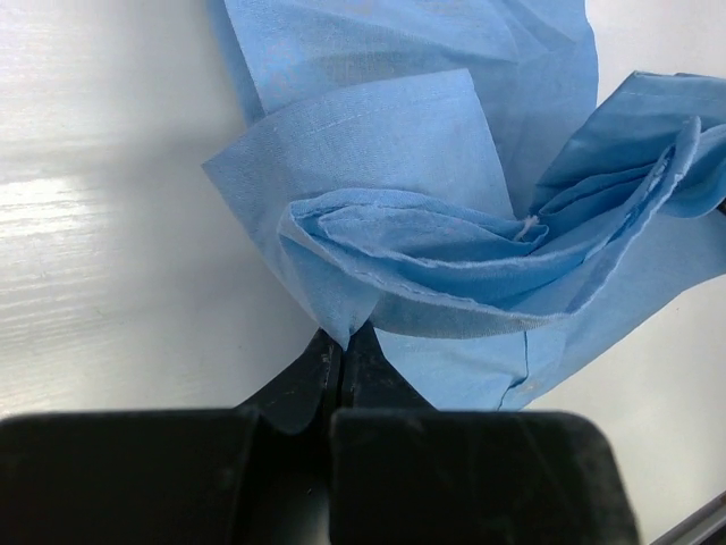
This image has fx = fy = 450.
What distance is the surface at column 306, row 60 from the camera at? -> 18.9 centimetres
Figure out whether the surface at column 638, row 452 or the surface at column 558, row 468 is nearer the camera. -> The surface at column 558, row 468
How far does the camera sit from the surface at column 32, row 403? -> 17.2 centimetres
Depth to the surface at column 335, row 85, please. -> 19.5 centimetres
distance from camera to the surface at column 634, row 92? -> 16.6 centimetres
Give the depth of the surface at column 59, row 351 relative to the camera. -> 17.4 centimetres
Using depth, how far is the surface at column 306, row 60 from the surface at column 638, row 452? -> 41.5 centimetres
